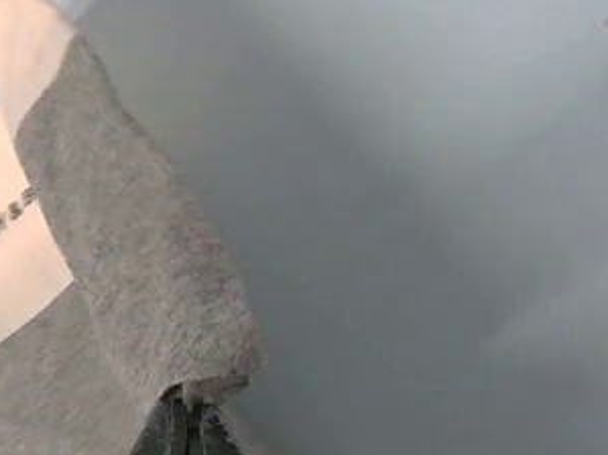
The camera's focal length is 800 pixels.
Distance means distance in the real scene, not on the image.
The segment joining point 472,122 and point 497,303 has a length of 5.0 cm.
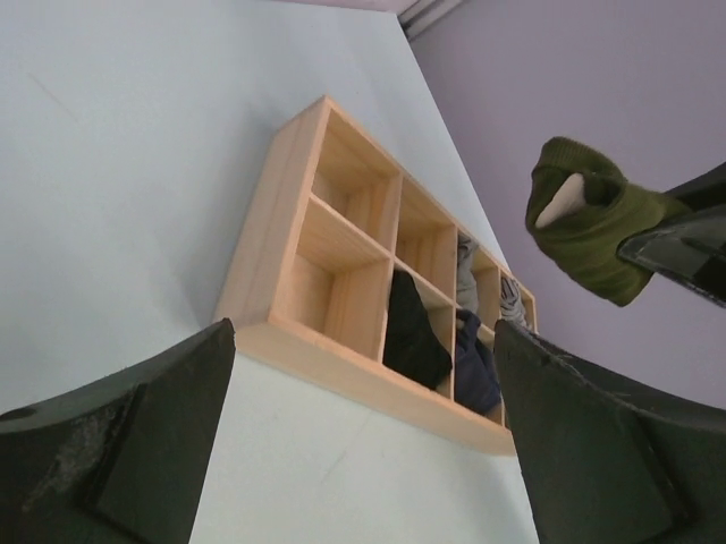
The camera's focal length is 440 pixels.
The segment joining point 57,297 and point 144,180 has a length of 7.4 cm.
